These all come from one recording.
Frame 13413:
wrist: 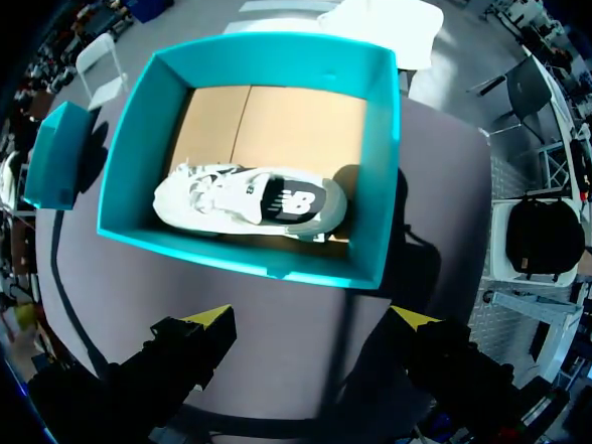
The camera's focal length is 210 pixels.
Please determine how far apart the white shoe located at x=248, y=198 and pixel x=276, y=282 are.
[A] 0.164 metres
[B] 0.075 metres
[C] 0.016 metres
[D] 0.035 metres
A
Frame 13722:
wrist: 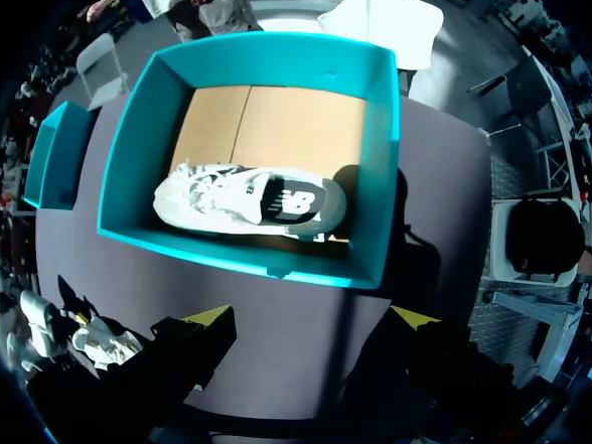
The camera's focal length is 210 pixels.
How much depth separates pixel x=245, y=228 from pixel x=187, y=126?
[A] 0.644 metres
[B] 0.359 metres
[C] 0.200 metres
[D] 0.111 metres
D
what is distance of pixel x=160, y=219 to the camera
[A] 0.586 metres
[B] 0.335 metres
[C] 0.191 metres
B
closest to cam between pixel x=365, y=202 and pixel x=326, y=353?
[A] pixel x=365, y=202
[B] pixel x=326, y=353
A
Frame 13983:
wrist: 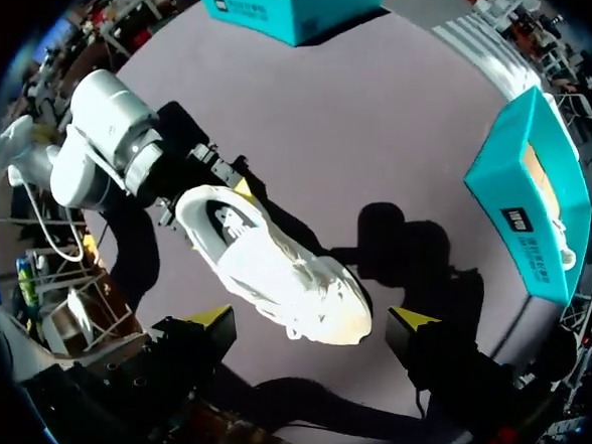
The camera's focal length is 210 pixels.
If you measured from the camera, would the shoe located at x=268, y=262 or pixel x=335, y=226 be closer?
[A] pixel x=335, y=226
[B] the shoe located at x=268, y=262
B
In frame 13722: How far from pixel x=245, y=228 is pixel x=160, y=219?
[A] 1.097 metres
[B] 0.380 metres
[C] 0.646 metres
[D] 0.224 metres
D
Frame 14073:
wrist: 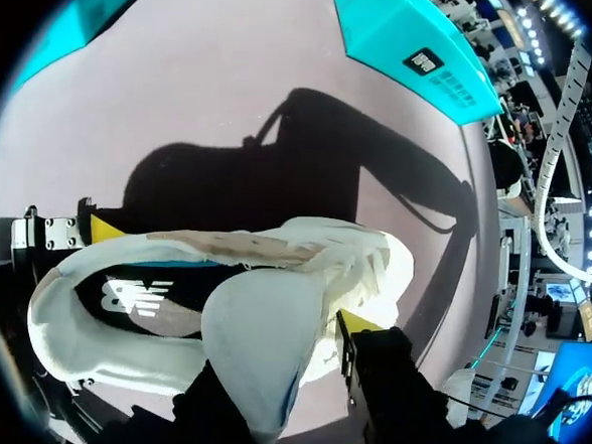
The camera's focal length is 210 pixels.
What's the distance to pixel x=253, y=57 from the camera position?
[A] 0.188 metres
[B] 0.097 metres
A
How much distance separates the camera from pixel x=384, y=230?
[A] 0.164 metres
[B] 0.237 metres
B
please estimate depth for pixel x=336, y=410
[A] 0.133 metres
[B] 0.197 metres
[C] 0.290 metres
B
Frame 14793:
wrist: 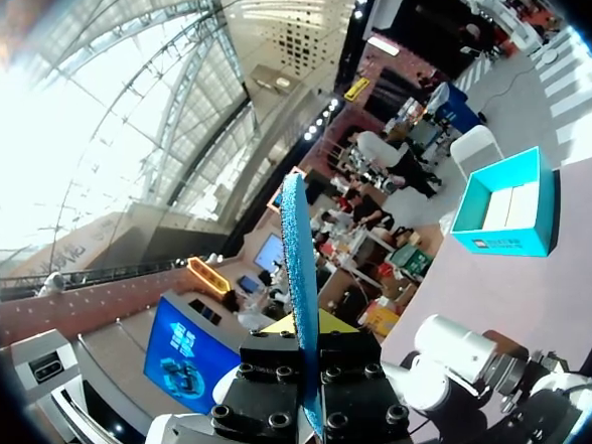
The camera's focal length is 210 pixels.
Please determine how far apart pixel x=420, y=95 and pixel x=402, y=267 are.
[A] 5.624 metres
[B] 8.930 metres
A
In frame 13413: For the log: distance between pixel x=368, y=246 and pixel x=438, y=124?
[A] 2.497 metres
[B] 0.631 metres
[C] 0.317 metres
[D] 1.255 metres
C
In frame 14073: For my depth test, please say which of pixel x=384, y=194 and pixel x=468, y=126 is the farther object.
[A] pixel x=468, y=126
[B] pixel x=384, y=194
A
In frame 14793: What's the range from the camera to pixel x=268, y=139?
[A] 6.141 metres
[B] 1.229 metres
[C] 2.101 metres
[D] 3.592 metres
A
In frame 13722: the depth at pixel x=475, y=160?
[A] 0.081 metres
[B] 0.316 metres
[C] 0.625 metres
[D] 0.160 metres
B
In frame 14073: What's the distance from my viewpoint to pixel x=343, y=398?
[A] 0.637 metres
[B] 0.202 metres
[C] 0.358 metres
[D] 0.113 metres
B
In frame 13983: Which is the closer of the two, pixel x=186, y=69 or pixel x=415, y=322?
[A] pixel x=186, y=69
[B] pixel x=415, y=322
B
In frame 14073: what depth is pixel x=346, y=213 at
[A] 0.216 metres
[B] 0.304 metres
A
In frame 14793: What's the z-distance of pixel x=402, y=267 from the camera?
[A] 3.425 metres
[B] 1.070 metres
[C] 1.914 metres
C
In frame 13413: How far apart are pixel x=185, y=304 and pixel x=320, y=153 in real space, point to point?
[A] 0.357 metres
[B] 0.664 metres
A
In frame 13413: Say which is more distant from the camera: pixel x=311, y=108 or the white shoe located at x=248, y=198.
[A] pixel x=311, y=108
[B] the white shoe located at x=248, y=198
A
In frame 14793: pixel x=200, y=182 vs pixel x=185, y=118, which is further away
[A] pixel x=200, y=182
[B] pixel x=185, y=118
A
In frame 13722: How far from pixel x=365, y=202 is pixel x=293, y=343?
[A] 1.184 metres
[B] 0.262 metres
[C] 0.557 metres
B
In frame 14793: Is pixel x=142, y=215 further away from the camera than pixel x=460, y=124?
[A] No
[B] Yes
B
